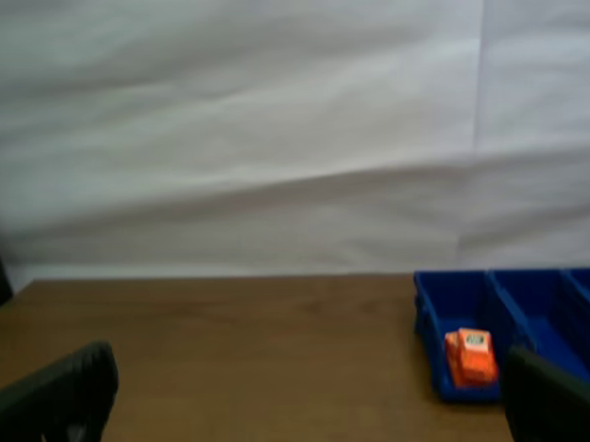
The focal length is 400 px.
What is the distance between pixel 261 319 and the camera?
1.983 feet

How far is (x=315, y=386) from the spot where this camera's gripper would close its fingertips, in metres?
0.417

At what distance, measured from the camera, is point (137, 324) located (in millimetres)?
613

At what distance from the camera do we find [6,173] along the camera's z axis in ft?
2.277

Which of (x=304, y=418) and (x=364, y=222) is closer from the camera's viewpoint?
(x=304, y=418)

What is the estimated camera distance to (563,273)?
0.512 metres

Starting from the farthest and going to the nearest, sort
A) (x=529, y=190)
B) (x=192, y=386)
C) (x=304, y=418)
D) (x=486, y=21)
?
1. (x=529, y=190)
2. (x=486, y=21)
3. (x=192, y=386)
4. (x=304, y=418)

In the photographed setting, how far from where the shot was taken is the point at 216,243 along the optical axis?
0.703 m

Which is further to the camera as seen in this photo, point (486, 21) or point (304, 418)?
point (486, 21)

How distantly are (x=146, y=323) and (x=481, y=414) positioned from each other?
472 millimetres

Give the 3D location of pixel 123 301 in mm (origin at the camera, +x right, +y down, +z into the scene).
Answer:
(-289, 136, 674)

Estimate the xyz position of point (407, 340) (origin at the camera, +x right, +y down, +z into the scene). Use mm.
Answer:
(153, 163, 538)

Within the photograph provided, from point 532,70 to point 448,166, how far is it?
17.1 centimetres

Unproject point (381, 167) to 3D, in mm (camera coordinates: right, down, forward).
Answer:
(134, -82, 613)

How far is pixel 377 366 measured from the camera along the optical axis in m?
0.499

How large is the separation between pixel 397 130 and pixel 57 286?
2.158ft

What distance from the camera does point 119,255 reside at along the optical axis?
0.734 metres

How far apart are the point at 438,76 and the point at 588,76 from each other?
0.677ft

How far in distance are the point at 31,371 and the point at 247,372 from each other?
0.295 meters

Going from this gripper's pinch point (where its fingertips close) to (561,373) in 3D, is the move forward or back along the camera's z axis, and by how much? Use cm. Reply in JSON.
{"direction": "back", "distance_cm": 2.1}

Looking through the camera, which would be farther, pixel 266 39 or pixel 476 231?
pixel 476 231

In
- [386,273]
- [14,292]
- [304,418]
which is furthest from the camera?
[14,292]

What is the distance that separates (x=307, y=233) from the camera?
674 mm

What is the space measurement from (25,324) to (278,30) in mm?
600

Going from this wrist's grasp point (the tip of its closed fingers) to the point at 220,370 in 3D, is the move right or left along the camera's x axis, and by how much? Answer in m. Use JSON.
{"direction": "left", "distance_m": 0.097}

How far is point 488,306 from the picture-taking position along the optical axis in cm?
50.8

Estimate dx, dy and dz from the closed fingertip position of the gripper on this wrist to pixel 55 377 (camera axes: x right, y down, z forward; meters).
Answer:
(-0.050, -0.004, -0.016)
